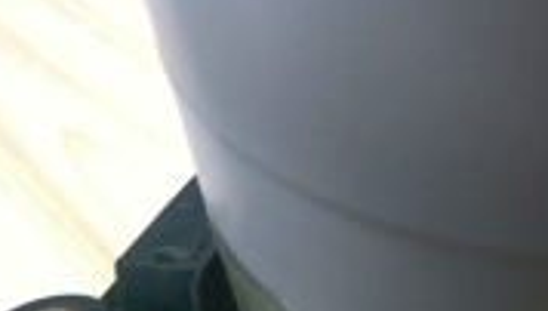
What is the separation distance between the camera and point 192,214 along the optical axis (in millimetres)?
86

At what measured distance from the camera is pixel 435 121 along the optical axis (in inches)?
1.69

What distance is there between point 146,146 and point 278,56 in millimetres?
154

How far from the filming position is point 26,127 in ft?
0.683

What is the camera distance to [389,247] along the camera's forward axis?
2.05 inches

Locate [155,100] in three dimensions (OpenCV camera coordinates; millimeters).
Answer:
(-34, -17, 212)

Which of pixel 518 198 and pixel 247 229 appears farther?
pixel 247 229

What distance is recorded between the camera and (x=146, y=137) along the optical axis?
201 mm

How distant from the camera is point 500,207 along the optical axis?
1.76 inches

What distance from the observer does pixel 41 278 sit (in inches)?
6.72

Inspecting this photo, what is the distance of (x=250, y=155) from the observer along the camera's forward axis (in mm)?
57

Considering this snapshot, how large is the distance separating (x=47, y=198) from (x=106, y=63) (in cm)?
5.6

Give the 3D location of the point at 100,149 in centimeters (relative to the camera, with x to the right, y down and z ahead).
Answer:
(-4.6, -0.2, 19.9)

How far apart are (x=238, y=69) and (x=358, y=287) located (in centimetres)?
2.1

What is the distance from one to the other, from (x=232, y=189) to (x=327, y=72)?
2.1 cm

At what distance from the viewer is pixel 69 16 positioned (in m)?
0.248

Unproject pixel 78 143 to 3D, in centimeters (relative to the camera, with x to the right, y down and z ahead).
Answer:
(-5.2, -0.4, 20.1)

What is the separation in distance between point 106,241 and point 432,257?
13.7 centimetres
